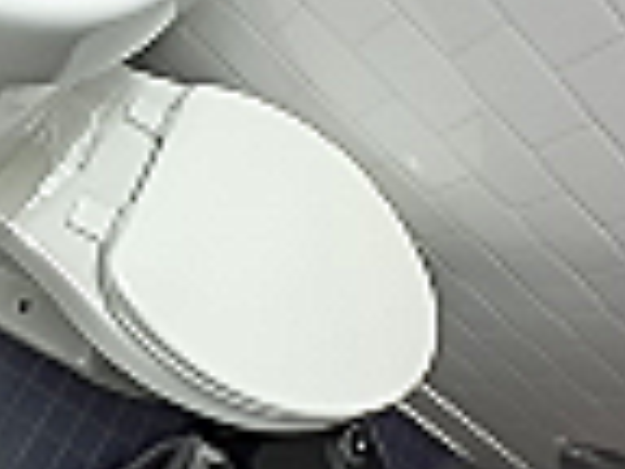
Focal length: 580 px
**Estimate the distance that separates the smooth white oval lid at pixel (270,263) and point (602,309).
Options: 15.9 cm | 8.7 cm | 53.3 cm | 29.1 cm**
53.3 cm

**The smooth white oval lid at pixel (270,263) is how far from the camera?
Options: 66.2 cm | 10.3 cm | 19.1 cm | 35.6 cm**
66.2 cm

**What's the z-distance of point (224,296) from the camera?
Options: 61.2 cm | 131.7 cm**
61.2 cm

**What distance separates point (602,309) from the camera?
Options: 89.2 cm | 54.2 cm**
89.2 cm

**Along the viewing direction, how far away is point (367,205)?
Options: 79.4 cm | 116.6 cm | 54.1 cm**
79.4 cm

